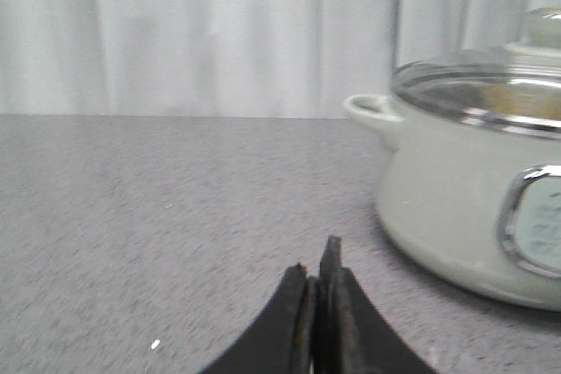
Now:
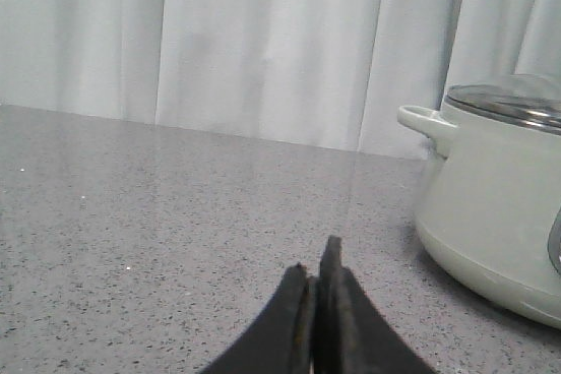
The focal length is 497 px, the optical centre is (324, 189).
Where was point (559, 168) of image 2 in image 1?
[500, 163]
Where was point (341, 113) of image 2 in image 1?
[299, 80]
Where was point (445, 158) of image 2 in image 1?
[395, 151]
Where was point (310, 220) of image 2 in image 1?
[277, 211]
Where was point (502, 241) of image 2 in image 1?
[455, 231]
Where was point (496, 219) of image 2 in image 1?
[448, 211]
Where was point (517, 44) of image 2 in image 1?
out of view
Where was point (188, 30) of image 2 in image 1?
[127, 14]
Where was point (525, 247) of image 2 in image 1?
[477, 236]
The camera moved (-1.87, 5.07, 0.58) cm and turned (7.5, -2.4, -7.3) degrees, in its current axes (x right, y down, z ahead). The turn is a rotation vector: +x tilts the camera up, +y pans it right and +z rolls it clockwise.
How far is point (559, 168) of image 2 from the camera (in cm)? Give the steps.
Same point in image 1: (500, 163)
Lens distortion: small
With the camera's turn undone = (500, 163) rotated by (-7.5, 2.4, 7.3) degrees = (522, 253)
Shift in y = 253 - 168 = 85 px
Pixels from centre = 253 - 189 = 64 px
Depth = (focal length · move down - pixels from centre · move ahead) / shift = (497 · 5.07 - 64 · 0.58) / 85 = (2519.79 - 37.12) / 85 = 2482.67 / 85 = 29.2 cm
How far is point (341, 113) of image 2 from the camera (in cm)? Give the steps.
Same point in image 1: (299, 80)
Lens distortion: small
With the camera's turn undone = (299, 80) rotated by (-7.5, 2.4, 7.3) degrees = (330, 146)
Shift in y = 146 - 113 = 33 px
Pixels from centre = 146 - 189 = -43 px
Depth = (focal length · move down - pixels from centre · move ahead) / shift = (497 · 5.07 - (-43) · 0.58) / 33 = (2519.79 - (-24.94)) / 33 = 2544.73 / 33 = 77.1 cm
